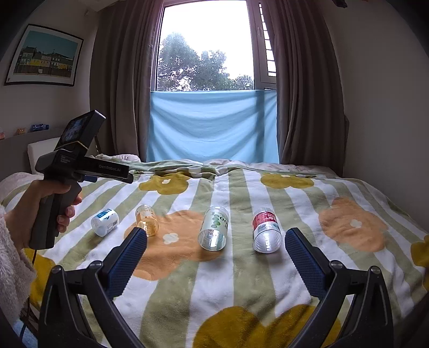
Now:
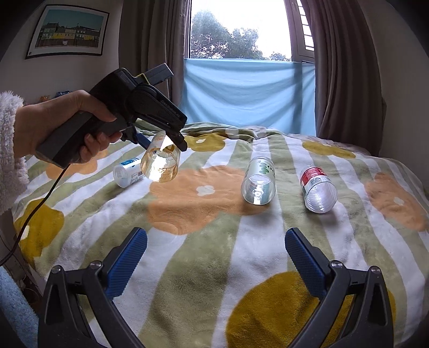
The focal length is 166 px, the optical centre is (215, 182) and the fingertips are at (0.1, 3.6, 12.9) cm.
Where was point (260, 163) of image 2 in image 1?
[213, 216]
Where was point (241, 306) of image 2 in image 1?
[201, 330]
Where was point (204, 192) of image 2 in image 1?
[170, 240]
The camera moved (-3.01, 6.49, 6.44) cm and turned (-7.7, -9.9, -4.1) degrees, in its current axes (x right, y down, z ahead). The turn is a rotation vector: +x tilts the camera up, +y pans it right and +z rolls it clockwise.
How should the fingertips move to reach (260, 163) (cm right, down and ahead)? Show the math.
Match in image 1: (213, 216)
Lens distortion: small
Corrected for the turn = (213, 216) rotated by (7.7, 9.9, 4.1) degrees = (240, 194)
Disparity in y = 194 - 163 = 31 px
Pixels from centre = 194 - 182 = 12 px
Depth = (focal length * move down - pixels from centre * move ahead) / disparity = (166 * 6.49 - 12 * 6.44) / 31 = (1077.34 - 77.28) / 31 = 1000.06 / 31 = 32.3 cm
Right of the camera ~ 9.2 cm
Down from the camera ~ -3.8 cm
Offset = (right, down, depth) - fingertips = (9.2, -3.8, 32.3) - (0.1, 3.6, 12.9) = (9.1, -7.4, 19.4) cm
If I closed now, would that point be between the fingertips? no
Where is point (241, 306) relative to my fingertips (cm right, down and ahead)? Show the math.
Match in image 1: (201, 330)
Lens distortion: too large to triangulate
Depth ~ 13.2 cm
Right of the camera ~ 2.8 cm
Down from the camera ~ 12.7 cm
Offset = (right, down, depth) - fingertips = (2.8, 12.7, 13.2) - (0.1, 3.6, 12.9) = (2.7, 9.1, 0.3) cm
If I closed now, would that point be between the fingertips? no
